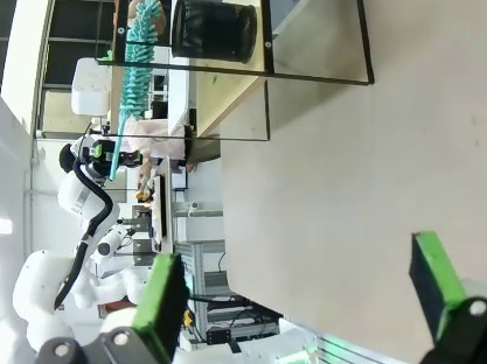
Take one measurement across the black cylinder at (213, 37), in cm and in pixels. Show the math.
True size ~ 7.8 cm
Edge pixels: (211, 59), (217, 3)
Size in pixels = sqrt((217 - 211)**2 + (59 - 3)**2) = 56 px
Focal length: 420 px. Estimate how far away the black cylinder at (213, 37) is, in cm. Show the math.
Depth = focal length * true size / size in pixels = 420 * 7.8 / 56 = 58.5 cm
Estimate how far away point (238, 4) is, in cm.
60.2
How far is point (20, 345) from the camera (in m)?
3.82
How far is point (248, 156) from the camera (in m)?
1.05
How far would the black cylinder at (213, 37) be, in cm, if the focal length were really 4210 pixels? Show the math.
Depth = focal length * true size / size in pixels = 4210 * 7.8 / 56 = 586.4 cm
